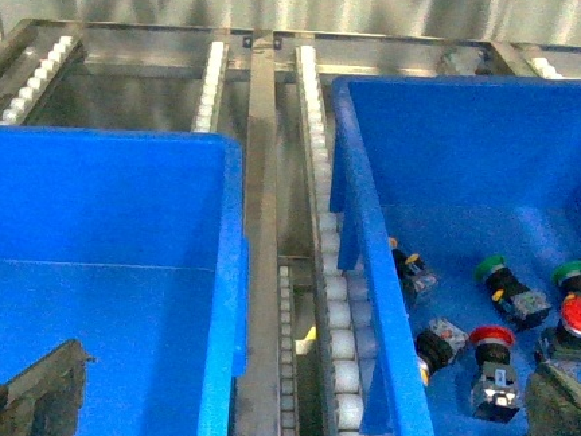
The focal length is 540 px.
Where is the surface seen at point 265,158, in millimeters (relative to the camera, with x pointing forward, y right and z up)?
(747, -35, 82)

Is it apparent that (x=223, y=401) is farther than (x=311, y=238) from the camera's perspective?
No

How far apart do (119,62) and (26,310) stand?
593 millimetres

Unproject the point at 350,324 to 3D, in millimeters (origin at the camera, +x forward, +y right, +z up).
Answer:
(488, 54, -97)

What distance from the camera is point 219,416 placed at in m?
0.270

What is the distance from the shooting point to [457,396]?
19.46 inches

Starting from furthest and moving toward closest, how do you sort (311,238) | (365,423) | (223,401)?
(311,238)
(365,423)
(223,401)

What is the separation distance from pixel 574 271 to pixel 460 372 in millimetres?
194

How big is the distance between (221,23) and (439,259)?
0.629 metres

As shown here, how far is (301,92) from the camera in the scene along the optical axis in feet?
2.907

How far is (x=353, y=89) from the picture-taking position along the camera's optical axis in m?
0.654

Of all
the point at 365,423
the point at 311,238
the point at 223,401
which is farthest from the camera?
the point at 311,238

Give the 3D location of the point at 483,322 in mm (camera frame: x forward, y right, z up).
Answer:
(565, 200, -109)

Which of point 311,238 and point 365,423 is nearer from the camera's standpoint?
point 365,423

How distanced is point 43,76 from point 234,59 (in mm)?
328

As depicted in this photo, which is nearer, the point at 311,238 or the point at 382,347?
the point at 382,347

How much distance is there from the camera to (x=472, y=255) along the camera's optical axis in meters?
0.648

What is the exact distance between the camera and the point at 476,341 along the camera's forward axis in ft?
1.702

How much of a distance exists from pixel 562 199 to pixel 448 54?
1.332 ft

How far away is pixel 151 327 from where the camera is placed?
1.677 feet

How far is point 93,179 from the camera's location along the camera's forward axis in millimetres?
496

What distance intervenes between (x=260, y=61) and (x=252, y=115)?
15.8 centimetres

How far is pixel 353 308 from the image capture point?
0.492 metres
